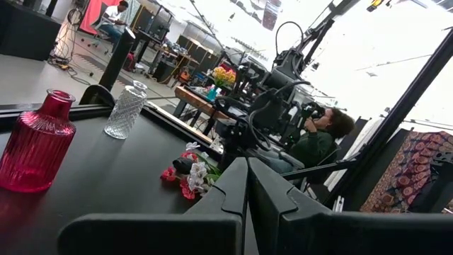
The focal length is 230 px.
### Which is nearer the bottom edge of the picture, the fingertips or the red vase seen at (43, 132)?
The fingertips are closer to the bottom edge than the red vase seen at (43, 132).

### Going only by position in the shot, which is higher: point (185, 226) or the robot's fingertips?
In the shot, the robot's fingertips appear higher than point (185, 226).

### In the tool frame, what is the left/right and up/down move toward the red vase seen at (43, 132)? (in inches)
Go 9.0 in to the left and 1.5 in down.

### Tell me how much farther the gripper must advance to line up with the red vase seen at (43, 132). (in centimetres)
I'd say 15.4 cm.

